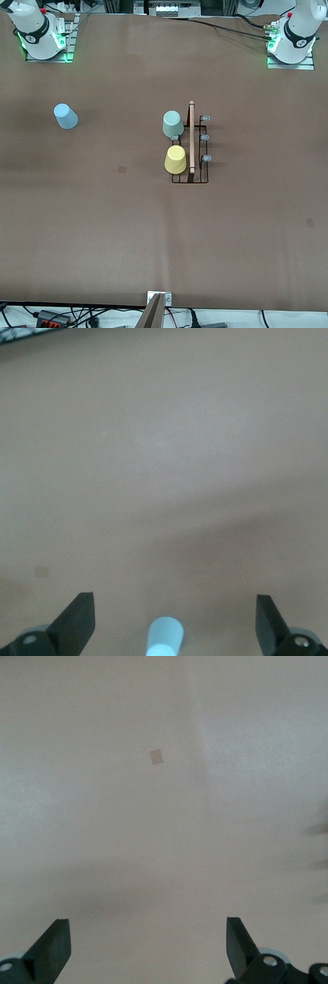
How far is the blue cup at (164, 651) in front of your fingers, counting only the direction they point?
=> about 323 mm
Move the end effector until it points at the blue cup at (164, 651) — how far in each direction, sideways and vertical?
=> 45 mm left and 264 mm down
